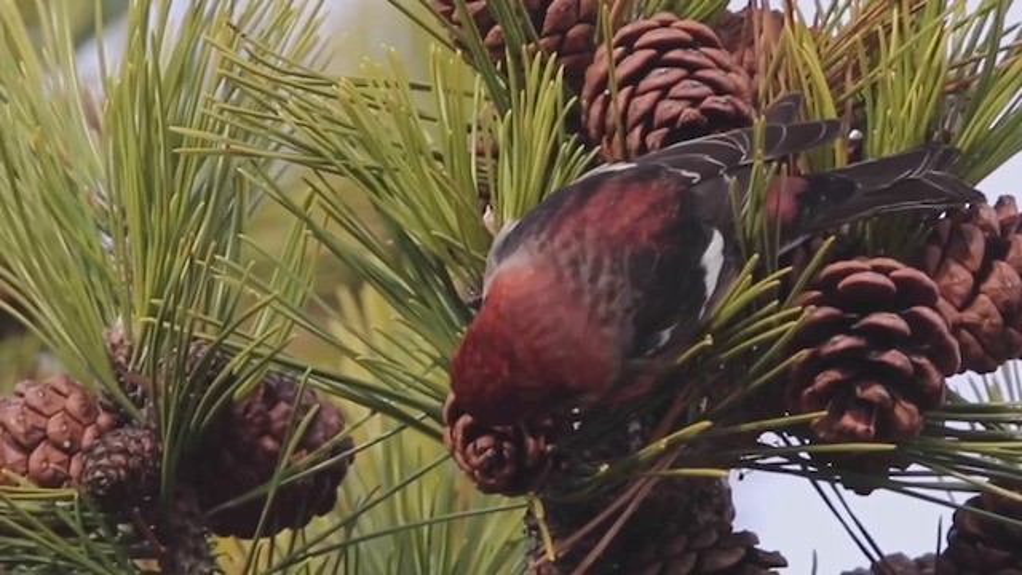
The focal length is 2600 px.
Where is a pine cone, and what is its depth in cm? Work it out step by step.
Location: (871, 352)
Edge pixels: (856, 440), (888, 259)
Span in pixels = √((888 - 856)² + (440 - 259)²) = 184 px
Physical span ≈ 4.7 cm
Depth = focal length · physical span / span in pixels = 2600 · 4.7 / 184 = 66.4 cm
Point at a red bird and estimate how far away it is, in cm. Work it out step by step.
Location: (653, 262)
Edge pixels: (452, 368), (946, 147)
Span in pixels = √((946 - 452)² + (368 - 147)²) = 541 px
Physical span ≈ 14.1 cm
Depth = focal length · physical span / span in pixels = 2600 · 14.1 / 541 = 67.8 cm
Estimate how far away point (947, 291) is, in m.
0.685
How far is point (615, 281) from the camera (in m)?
0.681
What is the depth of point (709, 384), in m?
0.683
